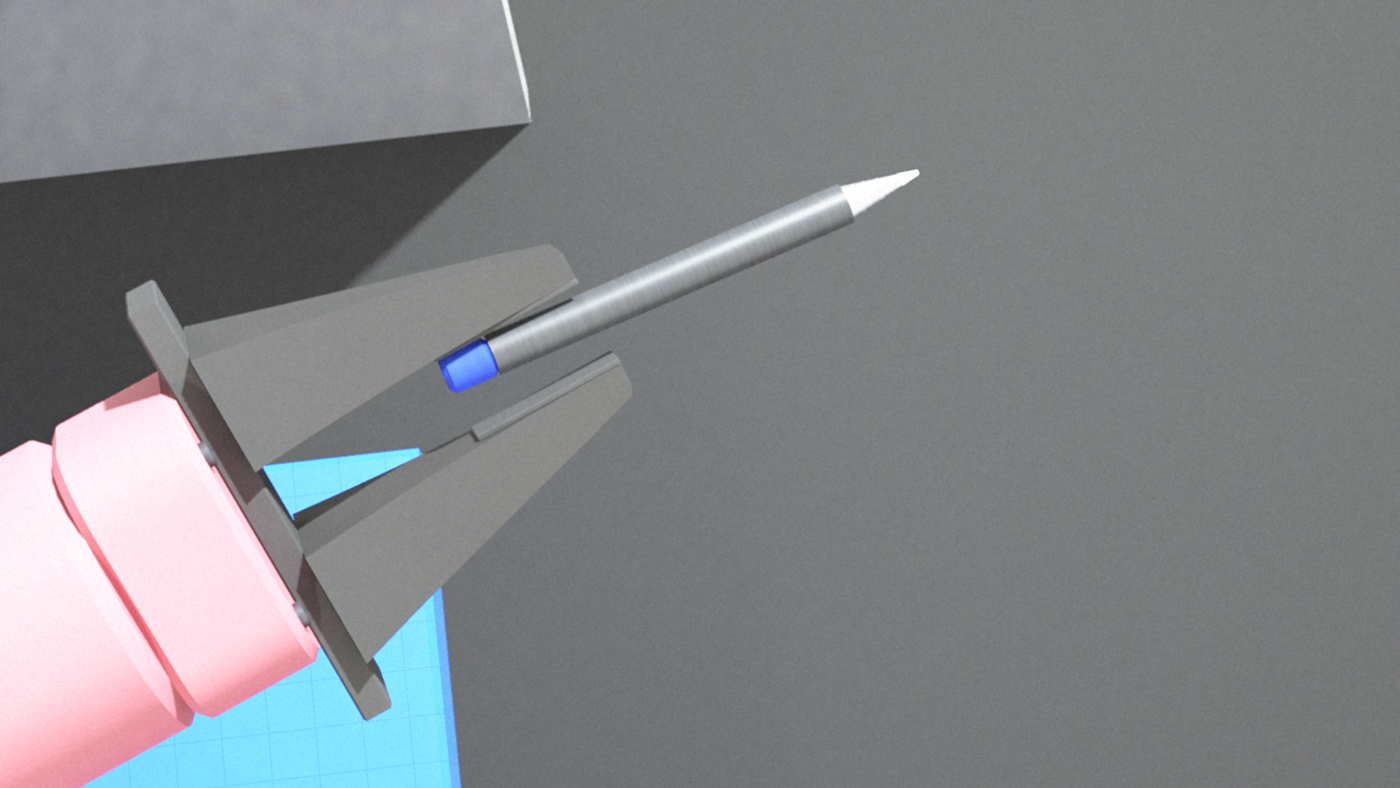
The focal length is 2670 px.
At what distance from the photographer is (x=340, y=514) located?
0.492 meters

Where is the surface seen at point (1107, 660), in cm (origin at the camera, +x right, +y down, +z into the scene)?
(21.5, 14.0, 140.9)

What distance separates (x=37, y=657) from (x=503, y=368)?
9.8cm

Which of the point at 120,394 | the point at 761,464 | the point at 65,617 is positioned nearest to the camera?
the point at 65,617

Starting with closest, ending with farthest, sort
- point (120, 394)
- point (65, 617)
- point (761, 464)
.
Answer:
point (65, 617) < point (120, 394) < point (761, 464)

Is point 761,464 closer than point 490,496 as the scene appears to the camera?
No

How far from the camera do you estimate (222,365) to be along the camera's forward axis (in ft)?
1.536

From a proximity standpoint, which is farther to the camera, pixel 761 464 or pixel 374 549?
pixel 761 464

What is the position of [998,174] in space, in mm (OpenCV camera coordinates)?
(163, -120, 1459)

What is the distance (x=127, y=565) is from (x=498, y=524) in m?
0.070

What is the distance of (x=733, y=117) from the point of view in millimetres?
1465

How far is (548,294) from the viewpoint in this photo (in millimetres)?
489

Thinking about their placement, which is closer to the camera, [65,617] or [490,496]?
[65,617]

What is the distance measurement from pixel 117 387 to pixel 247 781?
81.3 centimetres

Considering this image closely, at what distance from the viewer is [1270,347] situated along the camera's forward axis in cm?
144.0

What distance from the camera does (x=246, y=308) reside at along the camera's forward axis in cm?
144.7

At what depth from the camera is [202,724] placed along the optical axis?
0.660m

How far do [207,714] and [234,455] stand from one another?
1.83 inches

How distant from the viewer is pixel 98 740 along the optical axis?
0.467 metres

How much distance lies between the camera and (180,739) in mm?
660

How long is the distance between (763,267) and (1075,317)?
0.560ft

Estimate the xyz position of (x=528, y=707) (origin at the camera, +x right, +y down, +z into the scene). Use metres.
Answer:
(-0.090, 0.165, 1.406)
